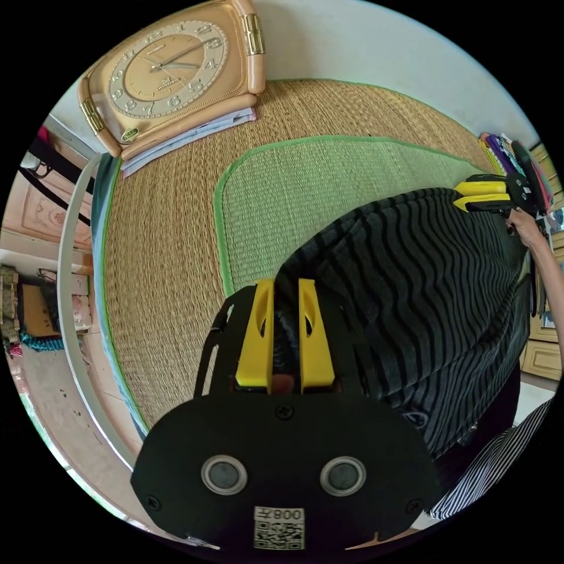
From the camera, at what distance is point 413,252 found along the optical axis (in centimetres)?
17.8

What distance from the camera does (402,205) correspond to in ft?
0.61

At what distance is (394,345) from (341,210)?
18.1 centimetres

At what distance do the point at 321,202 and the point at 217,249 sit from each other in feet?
0.49

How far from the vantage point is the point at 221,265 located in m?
0.20

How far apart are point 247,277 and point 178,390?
0.682 ft

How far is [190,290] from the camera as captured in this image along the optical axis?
199mm

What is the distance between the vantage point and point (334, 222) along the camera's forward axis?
19.3cm

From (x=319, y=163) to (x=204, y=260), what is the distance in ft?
0.71

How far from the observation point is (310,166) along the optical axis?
0.20m

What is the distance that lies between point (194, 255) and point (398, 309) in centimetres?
27.1

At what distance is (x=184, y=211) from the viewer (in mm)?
203

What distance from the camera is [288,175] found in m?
0.20

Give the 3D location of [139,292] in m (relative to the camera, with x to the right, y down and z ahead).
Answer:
(-0.226, 0.009, 0.199)

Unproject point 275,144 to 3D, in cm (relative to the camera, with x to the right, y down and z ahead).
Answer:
(-1.3, -22.5, 20.3)

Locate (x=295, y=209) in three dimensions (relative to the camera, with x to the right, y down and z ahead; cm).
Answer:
(1.5, -10.0, 19.9)

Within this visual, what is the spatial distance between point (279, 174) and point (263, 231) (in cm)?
9.1

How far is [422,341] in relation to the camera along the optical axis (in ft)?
0.50
